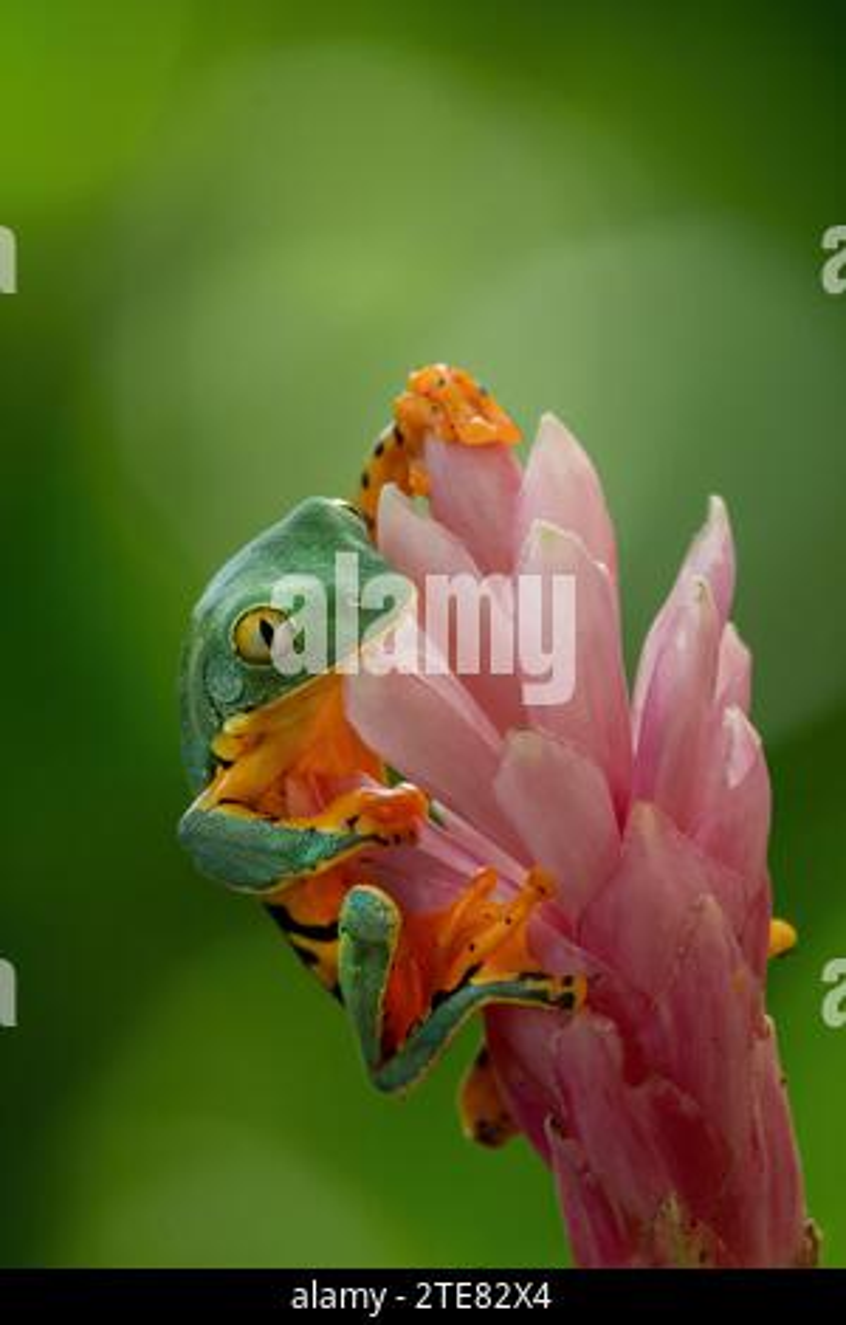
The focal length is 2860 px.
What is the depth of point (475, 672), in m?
0.253
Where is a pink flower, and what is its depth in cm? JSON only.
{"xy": [610, 855], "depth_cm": 24.4}
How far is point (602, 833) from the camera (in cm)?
24.3
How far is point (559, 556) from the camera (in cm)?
24.5
